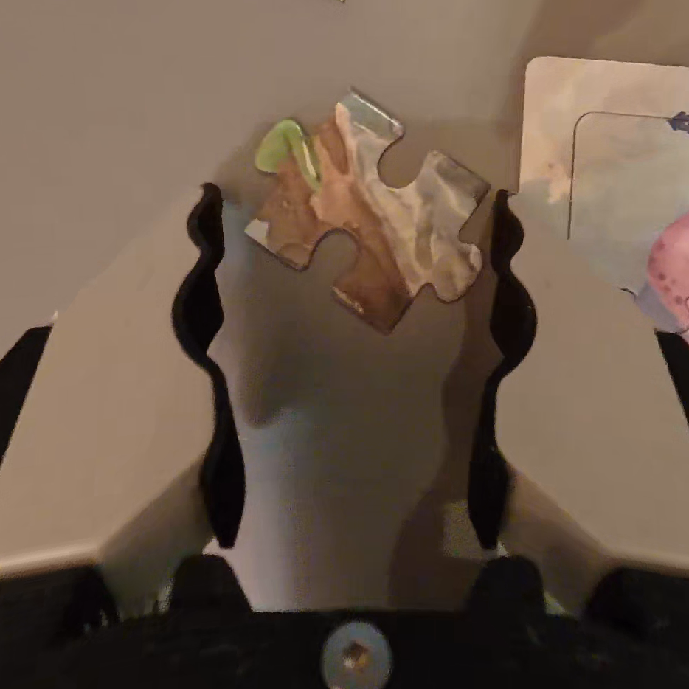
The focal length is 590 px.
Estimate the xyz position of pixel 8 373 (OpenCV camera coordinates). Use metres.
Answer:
(-0.047, 0.003, 0.087)

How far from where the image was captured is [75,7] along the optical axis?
0.15 m

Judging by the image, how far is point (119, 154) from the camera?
0.15 meters

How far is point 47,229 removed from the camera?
0.503 ft

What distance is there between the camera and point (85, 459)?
7.6 centimetres

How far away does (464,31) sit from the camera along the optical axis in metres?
0.14

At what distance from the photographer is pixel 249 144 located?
0.492 feet

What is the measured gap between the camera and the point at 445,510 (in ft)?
0.50

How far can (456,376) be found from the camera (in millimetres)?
151

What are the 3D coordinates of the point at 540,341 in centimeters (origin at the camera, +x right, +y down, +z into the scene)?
(3.0, -0.1, 9.0)

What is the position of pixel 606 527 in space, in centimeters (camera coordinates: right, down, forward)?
(2.9, 1.9, 6.7)

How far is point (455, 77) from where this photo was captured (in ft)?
0.48
